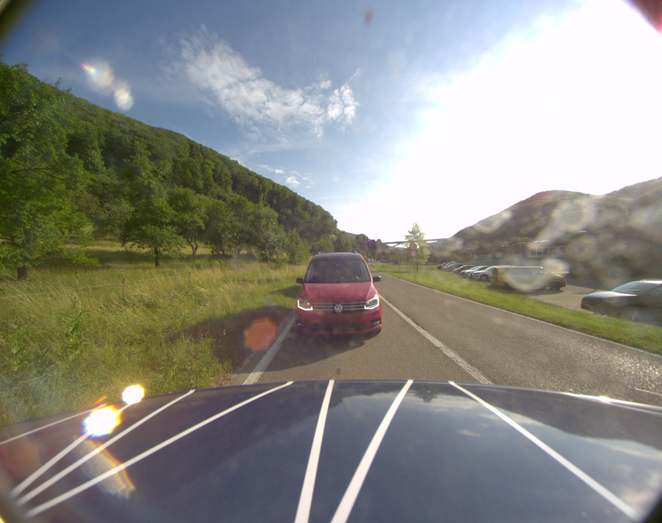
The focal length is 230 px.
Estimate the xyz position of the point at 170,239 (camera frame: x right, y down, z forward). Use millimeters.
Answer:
(-12382, -1902, 17822)

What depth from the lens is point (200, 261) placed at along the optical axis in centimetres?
2288

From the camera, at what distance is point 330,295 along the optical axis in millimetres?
4644

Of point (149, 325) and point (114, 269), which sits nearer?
point (149, 325)

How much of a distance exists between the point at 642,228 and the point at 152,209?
42.4 m

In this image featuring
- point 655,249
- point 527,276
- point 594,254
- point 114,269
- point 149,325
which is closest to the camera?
point 149,325

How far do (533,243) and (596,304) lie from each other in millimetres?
46153

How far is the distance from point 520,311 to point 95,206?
56.0m

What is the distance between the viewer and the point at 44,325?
202 inches

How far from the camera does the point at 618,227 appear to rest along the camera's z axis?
23876 millimetres

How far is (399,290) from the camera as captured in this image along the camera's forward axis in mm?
12686

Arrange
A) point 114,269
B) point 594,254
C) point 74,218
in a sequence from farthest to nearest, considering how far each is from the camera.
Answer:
point 594,254, point 114,269, point 74,218

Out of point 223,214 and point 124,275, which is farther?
point 223,214

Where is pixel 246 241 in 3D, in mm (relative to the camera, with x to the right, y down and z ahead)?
(-10727, -2805, 29050)

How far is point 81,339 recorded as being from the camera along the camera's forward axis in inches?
179

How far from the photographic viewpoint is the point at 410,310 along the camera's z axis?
760 cm

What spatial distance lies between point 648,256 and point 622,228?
19.7 feet

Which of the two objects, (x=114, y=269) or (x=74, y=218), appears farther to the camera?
(x=114, y=269)

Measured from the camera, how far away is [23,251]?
35.5 feet

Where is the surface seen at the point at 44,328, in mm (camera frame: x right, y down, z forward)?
(-6369, 1419, 5149)

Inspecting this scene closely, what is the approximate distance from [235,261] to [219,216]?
4.79 meters

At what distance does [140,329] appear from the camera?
5293 mm

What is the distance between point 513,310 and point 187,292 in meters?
12.3
